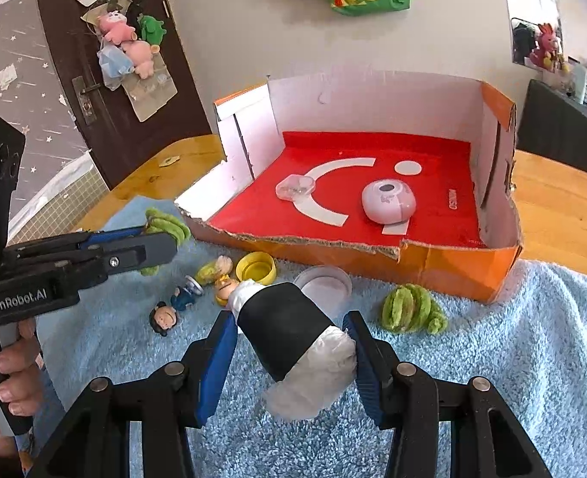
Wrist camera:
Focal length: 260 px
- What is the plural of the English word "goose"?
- Geese
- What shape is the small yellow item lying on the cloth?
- Round, like a ring
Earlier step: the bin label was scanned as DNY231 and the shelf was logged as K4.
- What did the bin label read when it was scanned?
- DNY231
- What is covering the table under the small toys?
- A light blue towel-like cloth
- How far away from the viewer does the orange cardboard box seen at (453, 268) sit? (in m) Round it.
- The range from the camera to the orange cardboard box seen at (453, 268) is 0.13 m.
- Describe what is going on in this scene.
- Black gripper jaws reach over a cluttered table, with an item wrapped in black and white between them. Behind it is an open cardboard box with a red inside, and small toys and other odds and ends lie nearby. Another black mechanical arm comes in from the left, and a dark door stands in the background.
